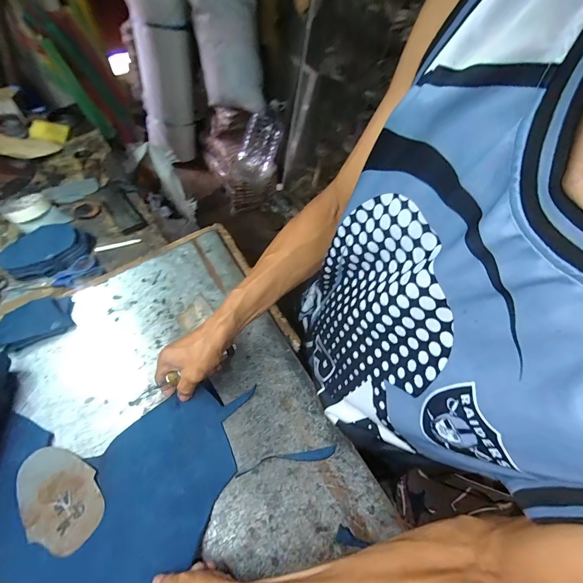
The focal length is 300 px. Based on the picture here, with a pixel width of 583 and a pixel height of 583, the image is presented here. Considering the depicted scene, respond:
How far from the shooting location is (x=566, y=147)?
0.479ft

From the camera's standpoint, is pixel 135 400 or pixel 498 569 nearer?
pixel 498 569

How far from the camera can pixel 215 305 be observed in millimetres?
539

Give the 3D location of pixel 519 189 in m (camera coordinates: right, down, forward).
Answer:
(0.123, -0.055, 0.163)

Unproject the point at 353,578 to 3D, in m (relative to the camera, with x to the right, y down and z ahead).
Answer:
(0.055, 0.255, 0.269)

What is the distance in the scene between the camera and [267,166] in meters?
1.748

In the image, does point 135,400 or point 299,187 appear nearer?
point 135,400

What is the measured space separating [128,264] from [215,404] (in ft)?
1.085

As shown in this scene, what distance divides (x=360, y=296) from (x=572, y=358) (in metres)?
0.175

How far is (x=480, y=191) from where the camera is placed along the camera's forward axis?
0.186 m

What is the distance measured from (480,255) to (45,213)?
2.756 ft

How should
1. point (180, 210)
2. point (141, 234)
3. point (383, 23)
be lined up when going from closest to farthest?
point (141, 234) → point (180, 210) → point (383, 23)

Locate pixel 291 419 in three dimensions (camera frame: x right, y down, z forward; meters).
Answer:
(0.000, 0.191, 0.451)

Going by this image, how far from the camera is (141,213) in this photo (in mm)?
687

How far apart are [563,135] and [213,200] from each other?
2.030 m

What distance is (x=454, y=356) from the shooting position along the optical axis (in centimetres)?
22.7

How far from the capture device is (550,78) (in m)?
0.151

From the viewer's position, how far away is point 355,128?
153.3 cm

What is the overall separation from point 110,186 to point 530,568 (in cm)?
90.6

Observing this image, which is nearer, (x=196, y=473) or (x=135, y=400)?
(x=196, y=473)

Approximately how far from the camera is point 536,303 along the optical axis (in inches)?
6.69

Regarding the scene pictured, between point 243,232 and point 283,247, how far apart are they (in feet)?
5.030

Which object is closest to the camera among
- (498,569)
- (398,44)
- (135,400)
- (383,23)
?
(498,569)
